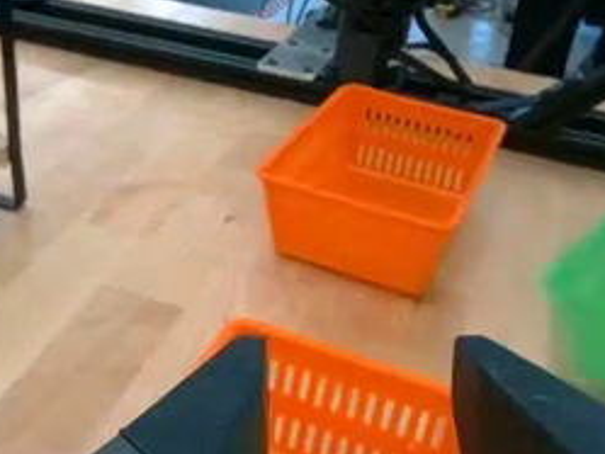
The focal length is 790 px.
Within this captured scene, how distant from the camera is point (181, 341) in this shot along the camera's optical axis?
40.2 cm

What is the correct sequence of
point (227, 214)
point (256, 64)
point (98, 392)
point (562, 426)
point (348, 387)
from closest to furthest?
point (562, 426) → point (348, 387) → point (98, 392) → point (227, 214) → point (256, 64)

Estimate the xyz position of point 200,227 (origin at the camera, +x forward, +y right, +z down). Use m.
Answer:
(0.495, -0.065, 0.000)

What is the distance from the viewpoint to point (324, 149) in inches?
20.42

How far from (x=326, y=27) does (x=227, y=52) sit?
0.112 meters

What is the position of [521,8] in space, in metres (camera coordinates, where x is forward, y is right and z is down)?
(0.975, 0.267, -0.268)

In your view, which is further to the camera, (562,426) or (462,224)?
(462,224)

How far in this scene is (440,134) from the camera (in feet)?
1.751

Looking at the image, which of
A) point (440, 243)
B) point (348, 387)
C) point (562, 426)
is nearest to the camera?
point (562, 426)

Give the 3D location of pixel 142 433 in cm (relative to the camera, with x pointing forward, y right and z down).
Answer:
(7.5, -1.5, 2.0)

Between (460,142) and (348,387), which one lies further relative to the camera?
(460,142)

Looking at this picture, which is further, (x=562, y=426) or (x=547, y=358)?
(x=547, y=358)

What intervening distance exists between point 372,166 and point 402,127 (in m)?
0.035

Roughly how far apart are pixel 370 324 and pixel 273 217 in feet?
0.274

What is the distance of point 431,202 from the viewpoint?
1.777ft

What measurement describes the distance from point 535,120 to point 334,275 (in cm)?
26.0

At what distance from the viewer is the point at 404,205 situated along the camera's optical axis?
1.788 ft

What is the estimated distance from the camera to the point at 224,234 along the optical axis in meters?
0.493

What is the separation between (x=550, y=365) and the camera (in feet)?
1.393

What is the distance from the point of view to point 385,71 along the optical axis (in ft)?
2.130

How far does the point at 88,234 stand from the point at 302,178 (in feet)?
0.444

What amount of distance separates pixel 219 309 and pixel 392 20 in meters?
0.305

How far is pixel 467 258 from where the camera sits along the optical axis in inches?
19.89
